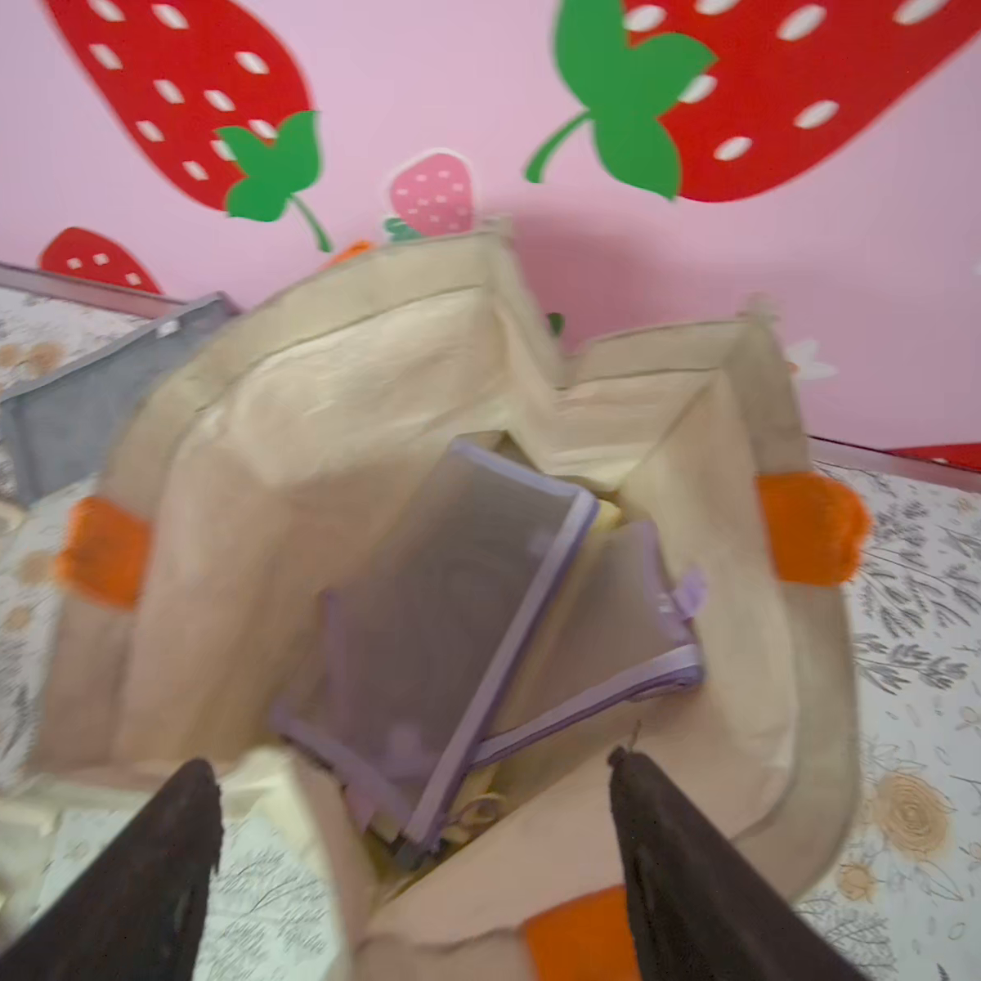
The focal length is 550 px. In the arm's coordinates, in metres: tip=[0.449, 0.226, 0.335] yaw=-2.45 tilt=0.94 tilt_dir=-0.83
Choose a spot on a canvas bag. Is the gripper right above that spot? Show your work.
Canvas bag: pixel (276, 451)
Going straight down, the gripper lands at: (438, 787)
Offset right in the image ≈ -0.093 m
Offset up in the image ≈ 0.164 m
Image right, in the arm's axes = (cos(yaw), sin(yaw)) = (cos(-2.45), sin(-2.45)) = (-0.770, -0.638)
Image up, in the arm's axes = (-sin(yaw), cos(yaw)) = (0.638, -0.770)
Move = offset right × image right + offset up × image up = -0.093 × (-0.770, -0.638) + 0.164 × (0.638, -0.770) = (0.176, -0.067) m
Target = tip + move = (0.449, 0.226) + (0.176, -0.067) = (0.625, 0.159) m
Length of the move = √(0.176² + (-0.067)²) = 0.188 m
Lined up (within 0.02 m)? 0.188 ≥ 0.02, so no
